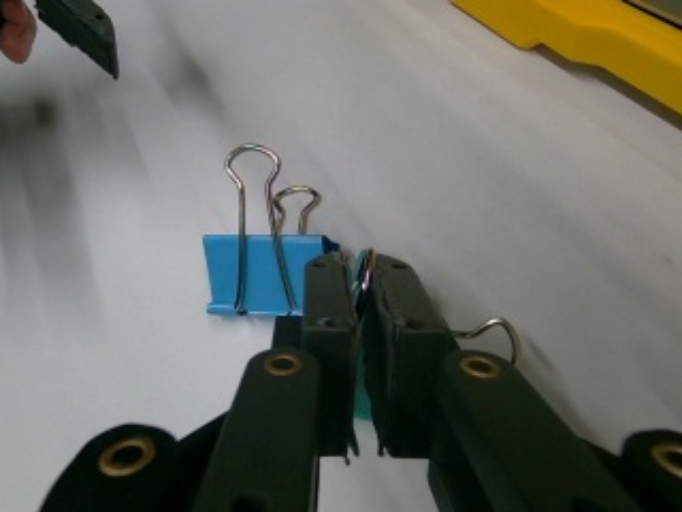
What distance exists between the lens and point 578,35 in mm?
160

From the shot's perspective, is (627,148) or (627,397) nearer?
(627,397)

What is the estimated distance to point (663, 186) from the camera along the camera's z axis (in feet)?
0.485

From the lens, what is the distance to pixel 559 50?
0.171 metres

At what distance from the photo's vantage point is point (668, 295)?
13.1 centimetres

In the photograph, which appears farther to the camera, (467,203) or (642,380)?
(467,203)

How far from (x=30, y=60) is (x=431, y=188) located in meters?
0.279

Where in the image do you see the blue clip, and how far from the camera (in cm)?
[246, 269], 14.6 cm

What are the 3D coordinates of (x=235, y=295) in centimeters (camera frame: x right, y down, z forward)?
(-3.5, 1.3, 14.9)

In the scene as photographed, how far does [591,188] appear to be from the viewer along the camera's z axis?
0.501 ft

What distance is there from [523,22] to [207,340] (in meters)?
0.165

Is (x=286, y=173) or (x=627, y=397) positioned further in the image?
(x=286, y=173)

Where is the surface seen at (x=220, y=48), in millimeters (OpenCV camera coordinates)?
(-64, -110, 241)

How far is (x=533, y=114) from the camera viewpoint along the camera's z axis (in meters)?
0.173

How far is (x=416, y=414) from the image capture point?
7.6cm

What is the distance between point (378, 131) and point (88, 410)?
5.79 inches

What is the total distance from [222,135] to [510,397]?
17.7 cm

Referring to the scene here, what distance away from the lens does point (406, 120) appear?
0.608 ft
